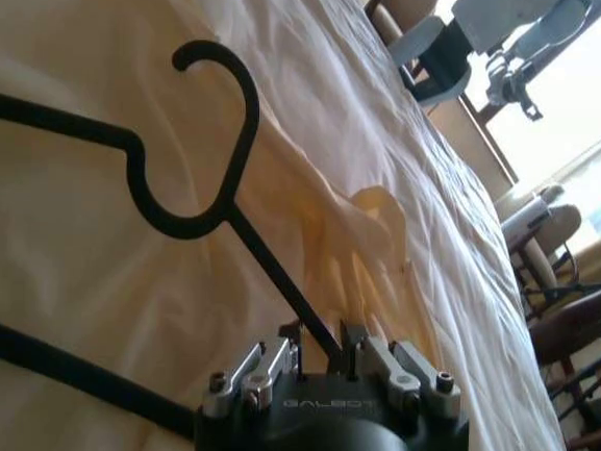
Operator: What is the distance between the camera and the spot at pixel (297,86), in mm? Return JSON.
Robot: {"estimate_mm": 485}
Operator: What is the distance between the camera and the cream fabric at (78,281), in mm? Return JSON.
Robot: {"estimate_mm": 186}
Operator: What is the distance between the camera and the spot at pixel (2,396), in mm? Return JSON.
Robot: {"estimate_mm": 146}
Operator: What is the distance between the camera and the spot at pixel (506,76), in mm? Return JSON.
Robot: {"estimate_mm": 1213}
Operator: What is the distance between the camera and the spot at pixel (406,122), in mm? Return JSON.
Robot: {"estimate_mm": 886}
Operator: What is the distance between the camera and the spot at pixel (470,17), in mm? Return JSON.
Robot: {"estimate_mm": 1276}
